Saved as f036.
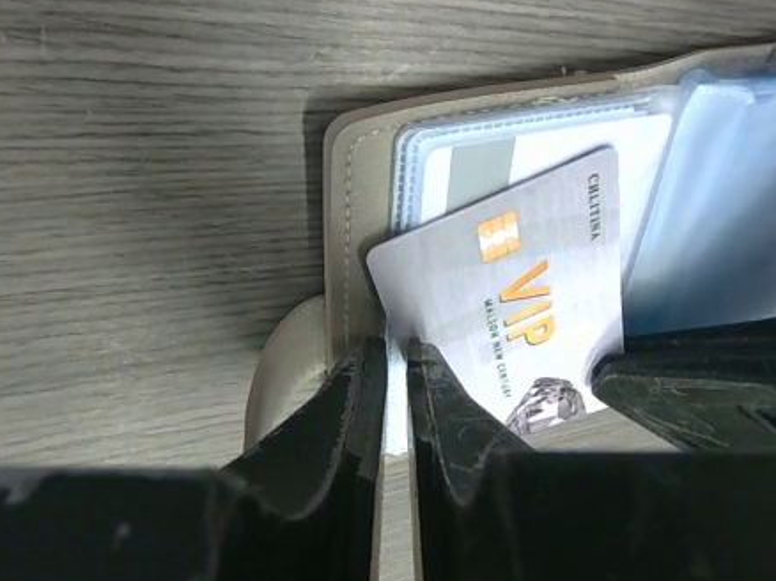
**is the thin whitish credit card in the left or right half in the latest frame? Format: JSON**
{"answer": "right"}

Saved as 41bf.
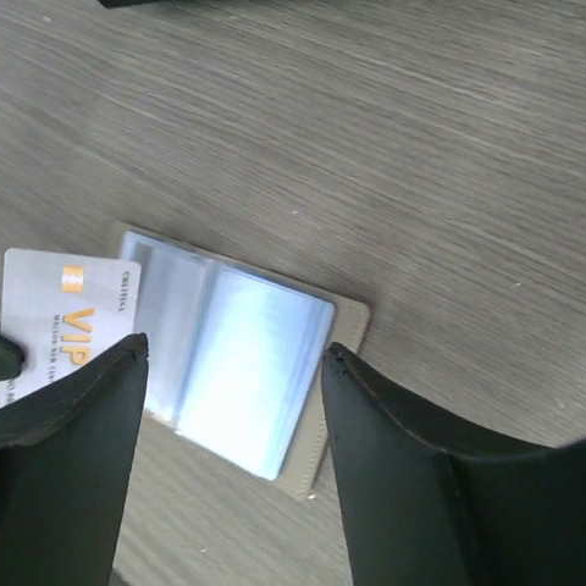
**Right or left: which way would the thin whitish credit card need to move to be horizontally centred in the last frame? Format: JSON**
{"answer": "right"}

